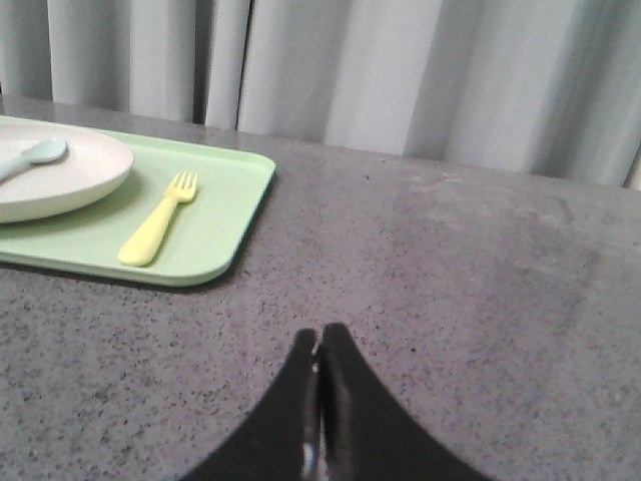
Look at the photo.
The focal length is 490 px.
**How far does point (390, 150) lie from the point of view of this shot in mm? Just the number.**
663

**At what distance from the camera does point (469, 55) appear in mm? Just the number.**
601

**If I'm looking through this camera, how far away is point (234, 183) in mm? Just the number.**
487

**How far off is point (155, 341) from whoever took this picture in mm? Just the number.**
269

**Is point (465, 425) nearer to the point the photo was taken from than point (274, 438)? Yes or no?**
no

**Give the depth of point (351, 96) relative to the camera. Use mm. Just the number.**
637

